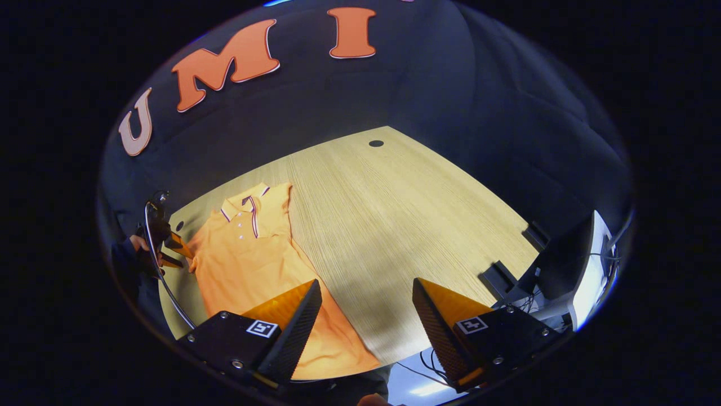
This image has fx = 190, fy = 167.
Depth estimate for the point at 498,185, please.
about 614 millimetres
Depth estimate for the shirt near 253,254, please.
about 332 millimetres
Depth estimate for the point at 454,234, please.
about 323 millimetres
